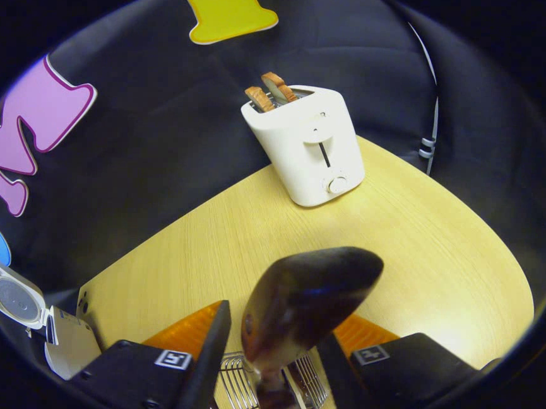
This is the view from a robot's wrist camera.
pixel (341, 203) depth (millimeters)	289
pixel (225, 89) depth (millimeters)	297
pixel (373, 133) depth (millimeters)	415
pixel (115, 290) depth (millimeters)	367
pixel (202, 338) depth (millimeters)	77
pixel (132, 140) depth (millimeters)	270
